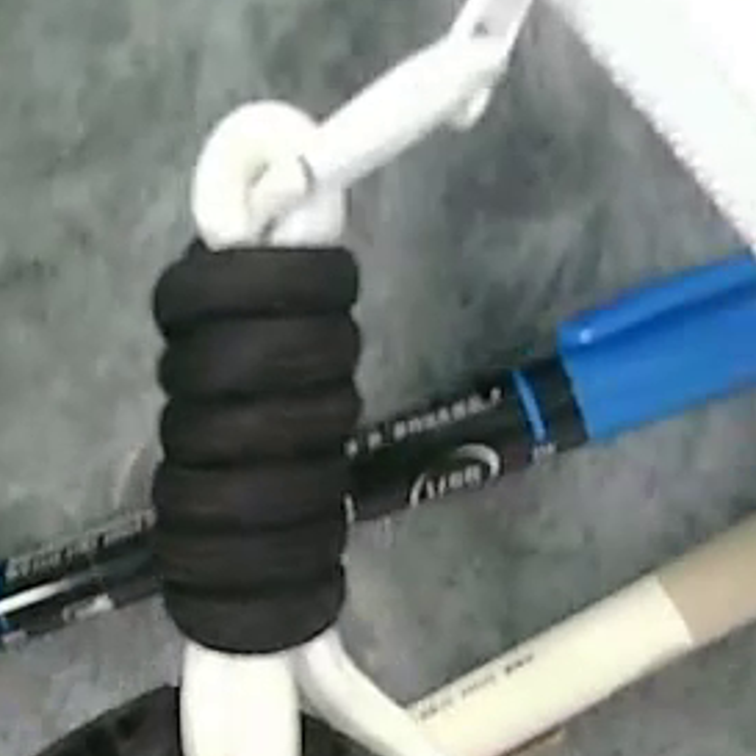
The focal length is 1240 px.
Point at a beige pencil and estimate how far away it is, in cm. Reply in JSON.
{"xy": [702, 599], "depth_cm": 15.2}
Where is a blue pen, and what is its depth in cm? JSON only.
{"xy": [59, 582], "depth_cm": 14.9}
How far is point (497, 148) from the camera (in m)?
0.142
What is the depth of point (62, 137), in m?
0.140
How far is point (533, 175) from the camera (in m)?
0.143
